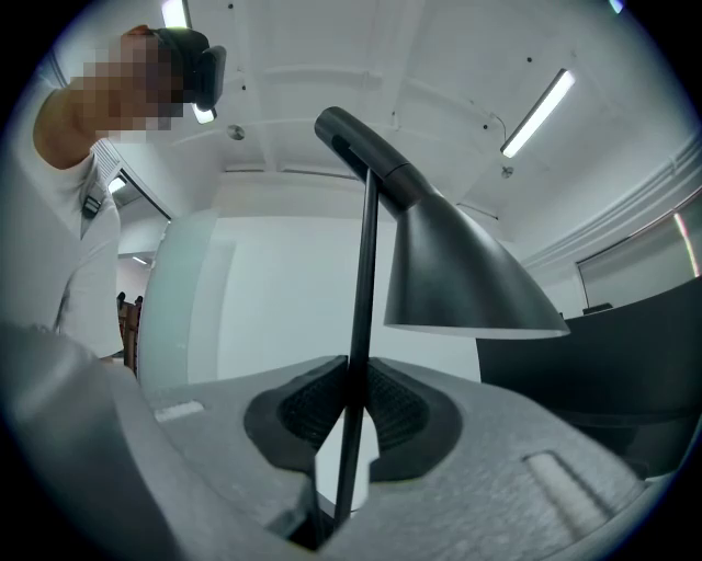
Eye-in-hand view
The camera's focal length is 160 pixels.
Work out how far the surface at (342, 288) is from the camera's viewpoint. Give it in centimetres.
163.5 centimetres
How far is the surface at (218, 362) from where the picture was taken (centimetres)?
126.4 centimetres
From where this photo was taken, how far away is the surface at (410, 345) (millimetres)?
1507 millimetres
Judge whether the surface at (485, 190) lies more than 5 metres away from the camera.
no
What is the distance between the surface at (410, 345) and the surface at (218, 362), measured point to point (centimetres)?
190.8 centimetres
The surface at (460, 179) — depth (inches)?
87.2 inches
